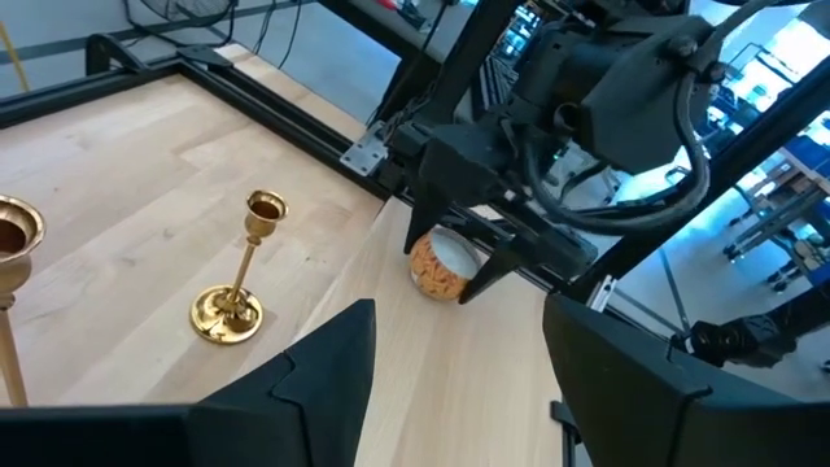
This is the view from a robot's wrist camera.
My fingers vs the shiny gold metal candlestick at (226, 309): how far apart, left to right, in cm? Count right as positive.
-20.0
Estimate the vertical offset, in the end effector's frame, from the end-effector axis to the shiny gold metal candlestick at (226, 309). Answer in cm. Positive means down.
15.2
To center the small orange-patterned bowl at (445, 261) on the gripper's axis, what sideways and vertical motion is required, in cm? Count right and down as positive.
[1.1, 8.1]
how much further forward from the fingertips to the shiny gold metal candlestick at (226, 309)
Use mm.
266
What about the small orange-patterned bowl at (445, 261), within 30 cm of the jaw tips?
Yes.
